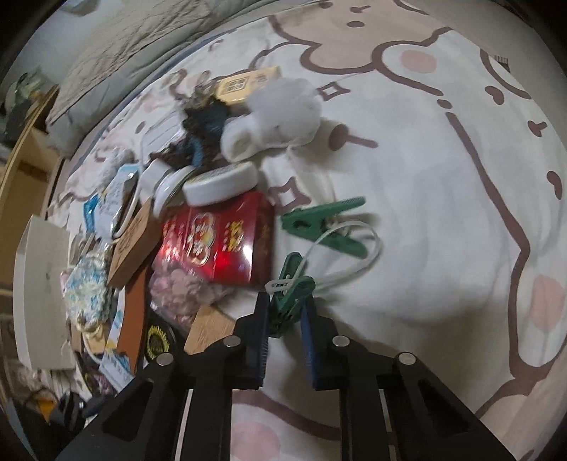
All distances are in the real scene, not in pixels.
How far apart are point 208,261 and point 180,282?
22 mm

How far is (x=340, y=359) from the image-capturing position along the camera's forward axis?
0.071 m

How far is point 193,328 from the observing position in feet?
0.446

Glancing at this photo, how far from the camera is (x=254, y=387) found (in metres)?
0.065

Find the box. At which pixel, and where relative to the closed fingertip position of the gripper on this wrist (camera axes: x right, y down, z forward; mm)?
(220, 241), offset (-39, -38, -3)

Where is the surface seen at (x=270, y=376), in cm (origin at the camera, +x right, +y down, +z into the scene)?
(-0.9, 8.1, 11.8)

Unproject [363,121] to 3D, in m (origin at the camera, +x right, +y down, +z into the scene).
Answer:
(0.057, -0.089, 0.134)

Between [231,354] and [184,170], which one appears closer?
[231,354]

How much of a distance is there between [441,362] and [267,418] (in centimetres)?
11.3

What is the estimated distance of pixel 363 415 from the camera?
4.4 centimetres

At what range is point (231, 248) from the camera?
0.122 metres

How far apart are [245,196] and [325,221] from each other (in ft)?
0.165

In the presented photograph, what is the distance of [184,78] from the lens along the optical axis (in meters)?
0.232

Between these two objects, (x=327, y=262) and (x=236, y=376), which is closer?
(x=236, y=376)

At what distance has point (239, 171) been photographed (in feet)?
0.410

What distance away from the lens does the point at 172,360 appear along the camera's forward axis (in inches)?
2.51

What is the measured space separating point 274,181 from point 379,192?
7.0 cm
